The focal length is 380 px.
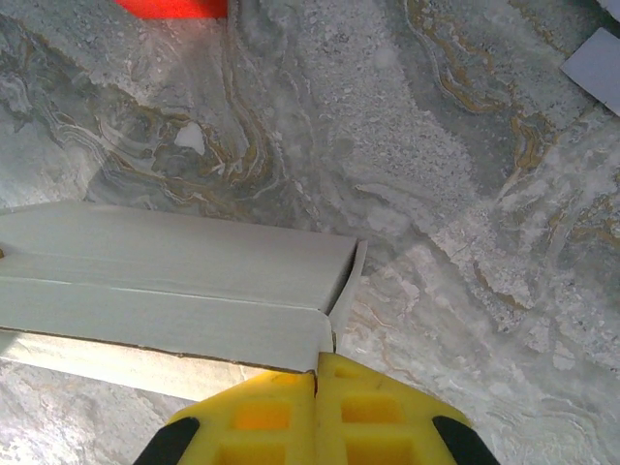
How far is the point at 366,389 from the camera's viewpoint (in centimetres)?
7.3

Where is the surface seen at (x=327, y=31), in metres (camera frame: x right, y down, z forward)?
(0.010, -0.117, 0.218)

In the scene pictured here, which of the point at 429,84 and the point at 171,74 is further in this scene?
the point at 171,74

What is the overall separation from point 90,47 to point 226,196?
5.33 inches

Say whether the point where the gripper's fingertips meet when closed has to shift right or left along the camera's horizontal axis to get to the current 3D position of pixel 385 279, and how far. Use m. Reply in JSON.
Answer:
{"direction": "right", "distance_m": 0.043}

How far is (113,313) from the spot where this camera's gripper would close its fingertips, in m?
0.059

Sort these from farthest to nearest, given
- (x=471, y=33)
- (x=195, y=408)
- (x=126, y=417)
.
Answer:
(x=126, y=417)
(x=471, y=33)
(x=195, y=408)

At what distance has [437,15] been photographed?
0.206 metres

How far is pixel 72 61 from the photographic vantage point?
0.824 feet

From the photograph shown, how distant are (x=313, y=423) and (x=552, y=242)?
0.198m

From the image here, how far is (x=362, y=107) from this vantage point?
0.219m

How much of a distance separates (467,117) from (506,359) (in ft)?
0.460

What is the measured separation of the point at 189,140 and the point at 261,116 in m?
0.050

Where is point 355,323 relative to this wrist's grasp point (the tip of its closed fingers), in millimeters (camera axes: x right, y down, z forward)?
(26, 20, 139)

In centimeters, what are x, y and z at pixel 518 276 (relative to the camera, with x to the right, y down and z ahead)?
(11.7, 2.5, 21.2)

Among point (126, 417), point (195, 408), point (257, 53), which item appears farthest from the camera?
point (126, 417)

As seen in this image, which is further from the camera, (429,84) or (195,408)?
(429,84)

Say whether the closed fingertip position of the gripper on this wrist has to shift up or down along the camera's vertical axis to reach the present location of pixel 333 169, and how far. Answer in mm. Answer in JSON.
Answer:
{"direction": "up", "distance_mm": 73}

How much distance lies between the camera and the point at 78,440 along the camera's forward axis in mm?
282

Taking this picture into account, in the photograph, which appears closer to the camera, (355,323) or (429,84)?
(429,84)

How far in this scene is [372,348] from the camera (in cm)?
23.2

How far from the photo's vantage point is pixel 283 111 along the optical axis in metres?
0.228

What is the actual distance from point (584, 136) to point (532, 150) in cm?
2.6

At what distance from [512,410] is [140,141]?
284mm

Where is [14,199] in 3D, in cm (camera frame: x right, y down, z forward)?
(-21.5, -2.5, 27.1)

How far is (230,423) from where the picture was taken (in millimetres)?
65

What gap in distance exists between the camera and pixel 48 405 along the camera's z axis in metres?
0.284
